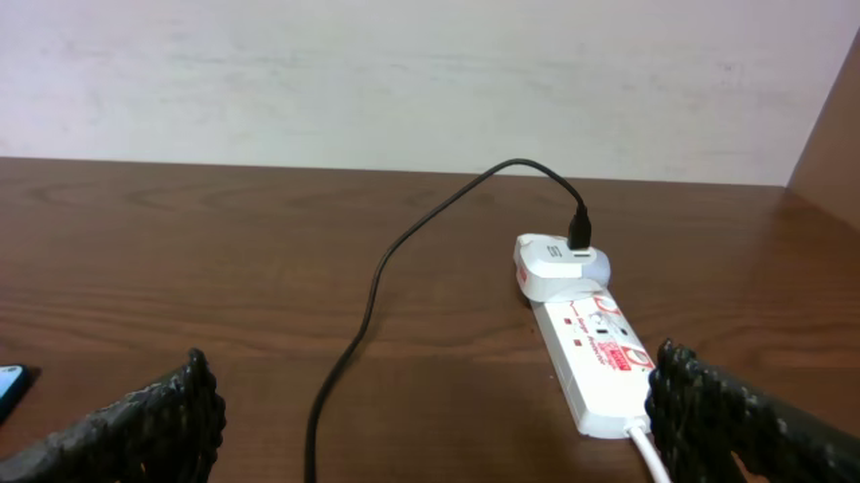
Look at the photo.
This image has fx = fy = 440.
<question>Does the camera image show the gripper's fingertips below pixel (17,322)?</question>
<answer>yes</answer>
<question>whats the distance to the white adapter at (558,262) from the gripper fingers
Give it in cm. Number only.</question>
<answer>25.9</answer>
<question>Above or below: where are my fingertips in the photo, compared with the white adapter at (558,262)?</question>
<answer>below</answer>
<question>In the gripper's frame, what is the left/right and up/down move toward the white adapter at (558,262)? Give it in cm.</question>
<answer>right: 10.0, down: 8.3</answer>
